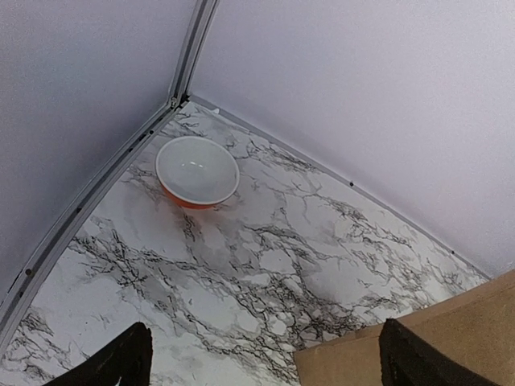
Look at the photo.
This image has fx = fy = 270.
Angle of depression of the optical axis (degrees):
47 deg
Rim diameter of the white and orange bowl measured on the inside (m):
0.108 meters
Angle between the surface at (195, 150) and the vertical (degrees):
42 deg
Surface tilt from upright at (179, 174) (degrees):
58 deg
